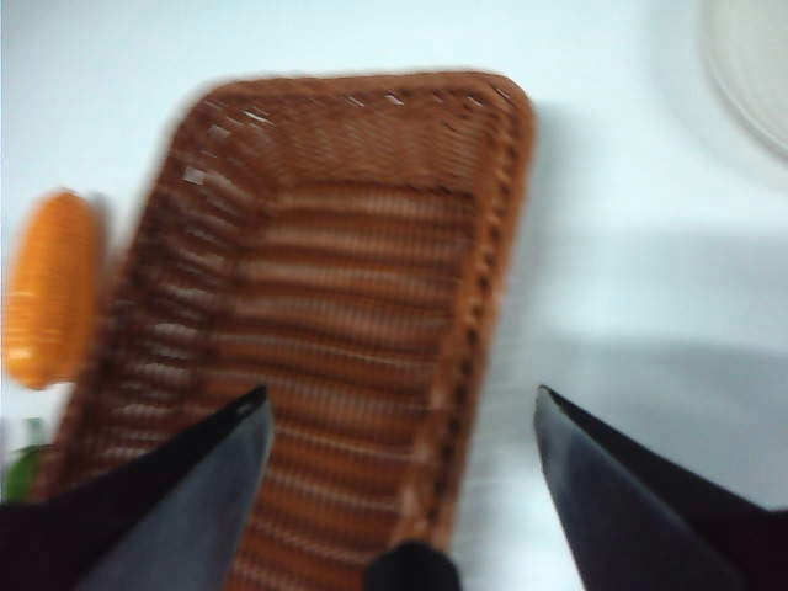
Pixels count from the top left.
Question: Is the basket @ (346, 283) at a distance of less than 250mm from the tips of the gripper fingers?
A: Yes B: No
Answer: A

